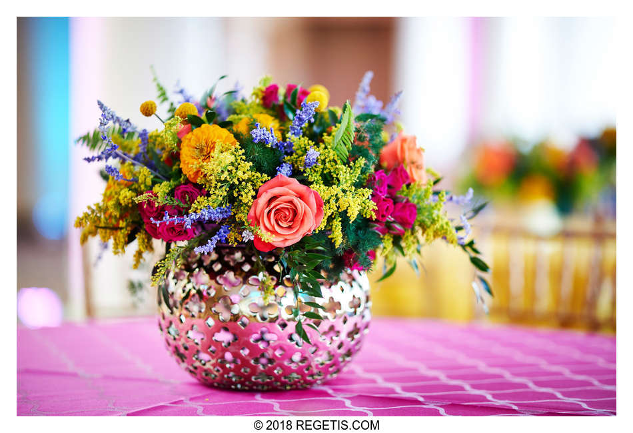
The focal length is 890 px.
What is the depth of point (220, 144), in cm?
74.4
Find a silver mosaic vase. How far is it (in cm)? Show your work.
Position in the image: (258, 323)
Edges: (160, 311), (364, 335)
Apparent span = √((364 − 160)² + (335 − 311)²) = 205 px
True span ≈ 18.3 cm
Depth = focal length × true span / apparent span = 890 × 18.3 / 205 = 79.4 cm
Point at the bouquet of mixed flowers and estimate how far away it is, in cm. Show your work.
Position in the image: (272, 182)
Edges: (88, 159), (482, 205)
Apparent span = √((482 − 88)² + (205 − 159)²) = 397 px
True span ≈ 34.5 cm
Depth = focal length × true span / apparent span = 890 × 34.5 / 397 = 77.3 cm
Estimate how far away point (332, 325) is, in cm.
79.8
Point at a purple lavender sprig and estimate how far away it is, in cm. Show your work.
Position in the image: (196, 217)
Edges: (152, 222), (231, 211)
Apparent span = √((231 − 152)² + (222 − 211)²) = 80 px
True span ≈ 6.6 cm
Depth = focal length × true span / apparent span = 890 × 6.6 / 80 = 73.4 cm
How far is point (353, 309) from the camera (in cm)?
81.2
